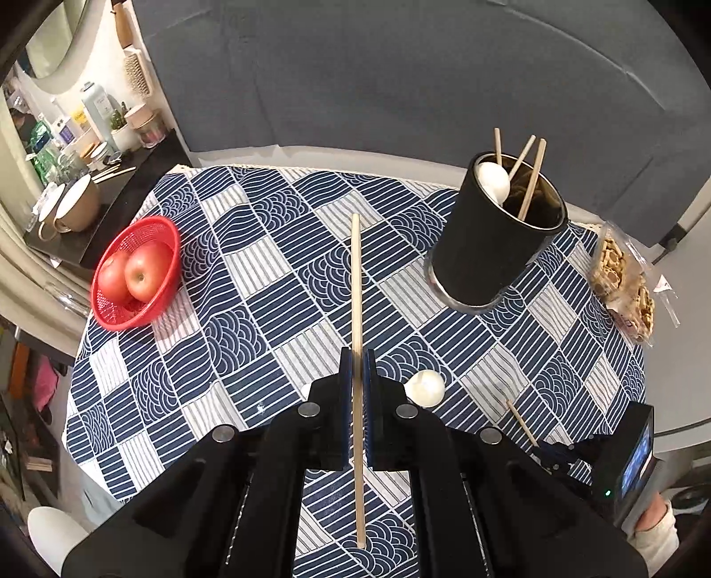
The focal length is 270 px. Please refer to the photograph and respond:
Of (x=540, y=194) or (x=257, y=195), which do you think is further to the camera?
(x=257, y=195)

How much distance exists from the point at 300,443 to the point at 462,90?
43.6 cm

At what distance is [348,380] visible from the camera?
9.3cm

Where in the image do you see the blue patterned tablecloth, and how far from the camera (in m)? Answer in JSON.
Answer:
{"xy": [266, 289], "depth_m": 0.332}

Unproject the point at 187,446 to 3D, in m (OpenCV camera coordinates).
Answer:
(-0.198, 0.186, 0.240)

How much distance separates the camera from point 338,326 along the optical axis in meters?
0.31

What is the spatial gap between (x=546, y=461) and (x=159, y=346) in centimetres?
49.5

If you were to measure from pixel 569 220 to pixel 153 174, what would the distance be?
0.84 m

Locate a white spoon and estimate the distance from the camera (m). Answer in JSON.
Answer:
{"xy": [493, 179], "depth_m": 0.221}

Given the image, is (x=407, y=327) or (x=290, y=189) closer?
(x=407, y=327)

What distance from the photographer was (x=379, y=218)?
0.38m

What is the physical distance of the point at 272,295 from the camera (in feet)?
1.08

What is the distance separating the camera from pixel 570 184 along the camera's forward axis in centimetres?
36.7

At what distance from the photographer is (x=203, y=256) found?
1.163 ft

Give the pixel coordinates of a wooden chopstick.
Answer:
(356,284)

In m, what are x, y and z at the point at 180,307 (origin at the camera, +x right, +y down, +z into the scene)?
(-0.237, 0.024, 0.319)

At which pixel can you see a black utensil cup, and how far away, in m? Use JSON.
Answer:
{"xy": [493, 235], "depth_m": 0.209}

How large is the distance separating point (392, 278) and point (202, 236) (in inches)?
11.43

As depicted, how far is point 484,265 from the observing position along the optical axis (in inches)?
9.58

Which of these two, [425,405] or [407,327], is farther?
[407,327]

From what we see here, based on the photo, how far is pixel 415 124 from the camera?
373 mm

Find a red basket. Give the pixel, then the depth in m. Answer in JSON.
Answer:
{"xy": [147, 231], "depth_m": 0.320}
